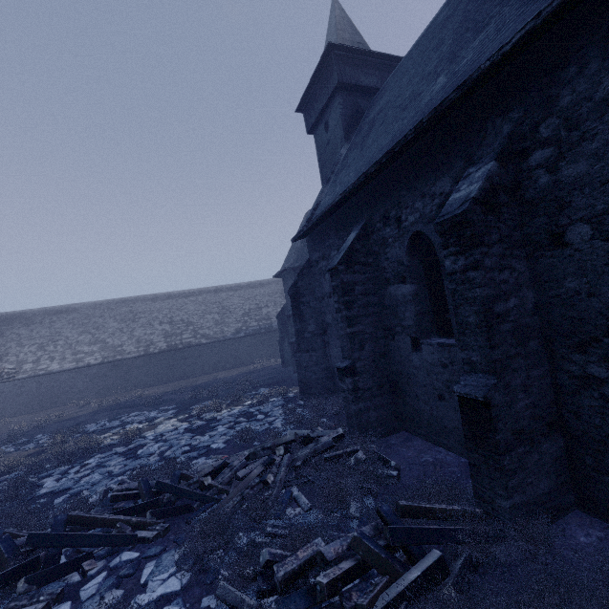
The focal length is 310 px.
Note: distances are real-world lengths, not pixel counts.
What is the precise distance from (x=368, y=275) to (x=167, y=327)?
86.9 ft

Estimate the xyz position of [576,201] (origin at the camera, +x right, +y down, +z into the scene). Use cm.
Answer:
(383, -145, 430)

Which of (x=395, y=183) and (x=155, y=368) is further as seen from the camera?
(x=155, y=368)

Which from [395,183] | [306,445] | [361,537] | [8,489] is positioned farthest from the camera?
[8,489]

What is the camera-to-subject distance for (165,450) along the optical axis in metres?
10.7

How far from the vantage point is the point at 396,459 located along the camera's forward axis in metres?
7.39

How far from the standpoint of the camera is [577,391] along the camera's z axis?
15.2ft

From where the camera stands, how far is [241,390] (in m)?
17.9

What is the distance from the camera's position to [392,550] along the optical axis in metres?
4.51

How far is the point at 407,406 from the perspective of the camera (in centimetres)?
857

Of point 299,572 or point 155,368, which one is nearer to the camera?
point 299,572

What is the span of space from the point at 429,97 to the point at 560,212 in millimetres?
4192

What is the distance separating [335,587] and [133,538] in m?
4.41

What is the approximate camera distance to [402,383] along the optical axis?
8.65 metres

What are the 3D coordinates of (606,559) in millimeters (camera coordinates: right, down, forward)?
(3936, 3326, 3970)

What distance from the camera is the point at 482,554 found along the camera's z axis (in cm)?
404

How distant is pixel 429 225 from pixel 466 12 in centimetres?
563

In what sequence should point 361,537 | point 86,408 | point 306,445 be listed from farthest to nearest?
point 86,408, point 306,445, point 361,537

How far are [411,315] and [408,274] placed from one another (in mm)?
1060

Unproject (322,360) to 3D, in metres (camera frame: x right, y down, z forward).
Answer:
(0.79, 2.44, 13.23)

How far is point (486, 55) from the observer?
5.15m

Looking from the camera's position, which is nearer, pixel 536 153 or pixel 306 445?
pixel 536 153

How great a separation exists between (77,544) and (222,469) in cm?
296
